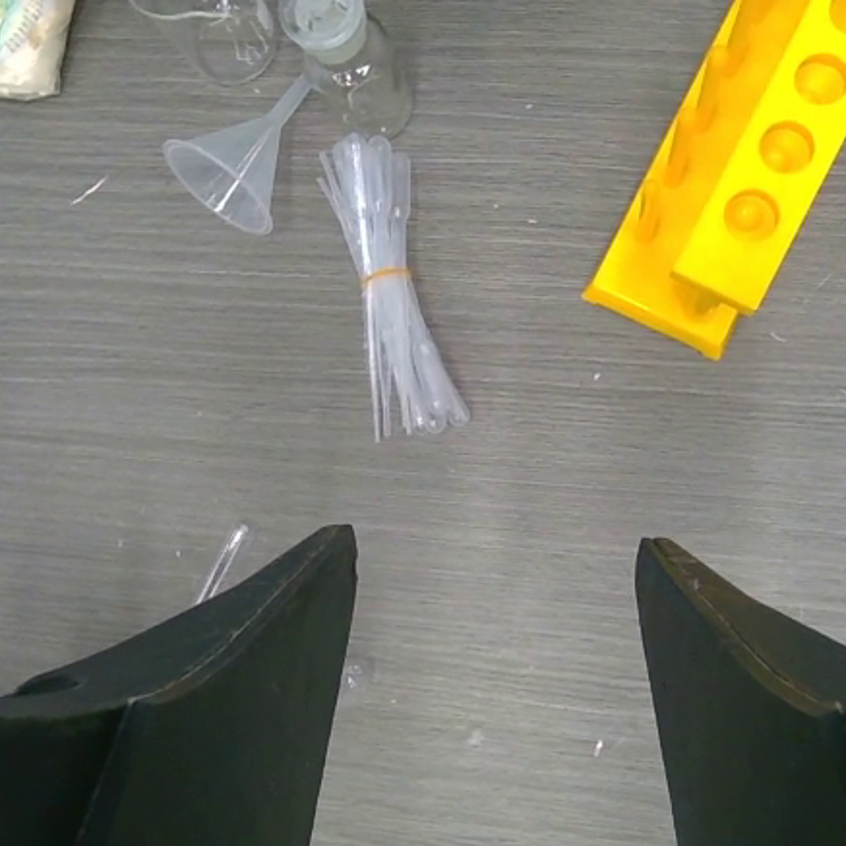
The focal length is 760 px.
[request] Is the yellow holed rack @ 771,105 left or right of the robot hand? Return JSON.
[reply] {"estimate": "right"}
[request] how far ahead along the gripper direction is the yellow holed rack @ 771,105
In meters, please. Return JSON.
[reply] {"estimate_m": 0.229}
